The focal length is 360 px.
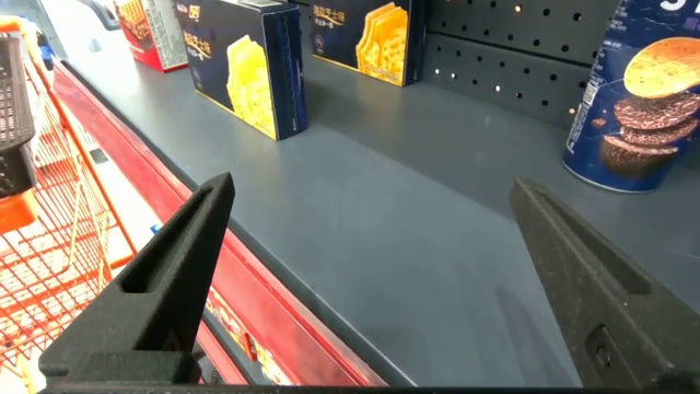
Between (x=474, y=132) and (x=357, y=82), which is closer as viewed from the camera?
(x=474, y=132)

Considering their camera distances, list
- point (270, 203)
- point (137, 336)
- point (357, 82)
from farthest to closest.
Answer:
point (357, 82)
point (270, 203)
point (137, 336)

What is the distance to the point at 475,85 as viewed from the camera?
16.20 inches

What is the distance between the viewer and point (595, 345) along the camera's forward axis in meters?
0.081

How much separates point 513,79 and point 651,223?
0.196m

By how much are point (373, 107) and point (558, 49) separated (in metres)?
0.185

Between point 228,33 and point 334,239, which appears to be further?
point 228,33

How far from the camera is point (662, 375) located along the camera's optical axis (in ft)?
0.207

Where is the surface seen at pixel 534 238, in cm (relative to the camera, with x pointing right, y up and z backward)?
(5.6, -1.2, -10.8)

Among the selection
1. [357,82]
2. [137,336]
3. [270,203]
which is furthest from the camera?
[357,82]

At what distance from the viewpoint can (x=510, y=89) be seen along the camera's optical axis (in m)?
0.386

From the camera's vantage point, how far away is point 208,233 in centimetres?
10.0

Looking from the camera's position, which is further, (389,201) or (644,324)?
(389,201)

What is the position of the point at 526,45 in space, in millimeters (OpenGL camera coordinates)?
(178, 153, -358)

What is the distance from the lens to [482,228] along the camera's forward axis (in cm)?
24.8

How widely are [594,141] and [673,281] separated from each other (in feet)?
0.352

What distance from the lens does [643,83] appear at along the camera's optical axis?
0.234 metres

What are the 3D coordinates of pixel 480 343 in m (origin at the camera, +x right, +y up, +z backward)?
(0.068, -0.075, -0.185)

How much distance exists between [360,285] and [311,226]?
59 mm

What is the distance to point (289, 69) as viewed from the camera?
0.310 meters

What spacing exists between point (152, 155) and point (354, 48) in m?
0.282

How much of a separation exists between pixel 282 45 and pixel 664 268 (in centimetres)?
31.2

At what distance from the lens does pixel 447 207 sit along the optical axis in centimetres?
26.5
